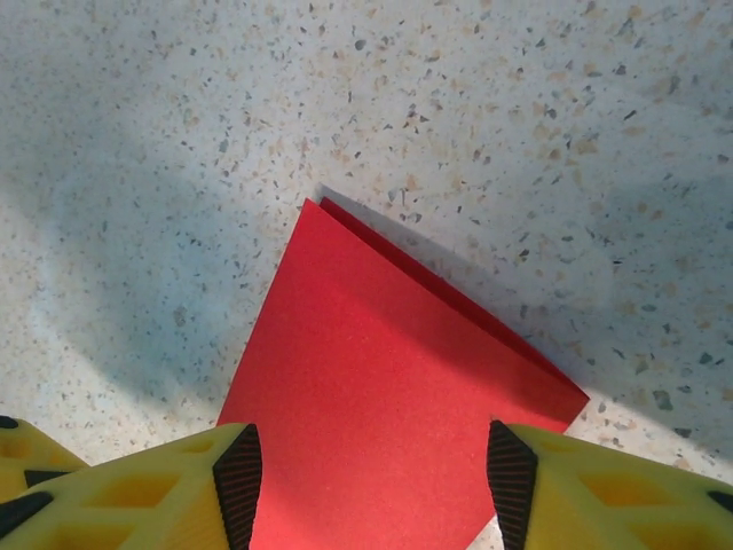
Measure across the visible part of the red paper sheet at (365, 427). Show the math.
Actual size ~ 9.6 cm
Endpoints: (247, 343), (490, 516)
Apparent size = sqrt((490 - 247)**2 + (516 - 343)**2) = 298 px
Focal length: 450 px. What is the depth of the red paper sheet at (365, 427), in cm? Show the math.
Distance = focal length * actual size / apparent size = 450 * 9.6 / 298 = 14.5 cm
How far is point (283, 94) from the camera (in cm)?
14.7
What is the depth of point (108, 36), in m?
0.19
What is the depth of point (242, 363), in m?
0.17
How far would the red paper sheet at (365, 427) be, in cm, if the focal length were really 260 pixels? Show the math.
Distance = focal length * actual size / apparent size = 260 * 9.6 / 298 = 8.4 cm
